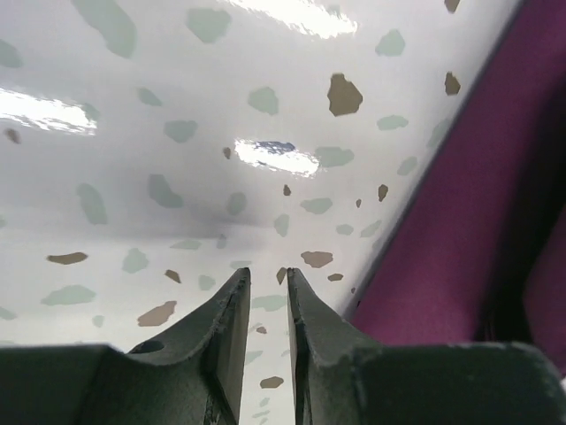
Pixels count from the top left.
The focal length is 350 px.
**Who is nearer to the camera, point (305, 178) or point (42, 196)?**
Point (42, 196)

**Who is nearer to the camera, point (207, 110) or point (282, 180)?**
Point (207, 110)

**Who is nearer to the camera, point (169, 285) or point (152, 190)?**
Point (152, 190)

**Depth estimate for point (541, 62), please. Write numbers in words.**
Six inches

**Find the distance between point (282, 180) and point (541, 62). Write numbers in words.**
Five inches

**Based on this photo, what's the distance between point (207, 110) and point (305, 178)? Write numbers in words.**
Two inches

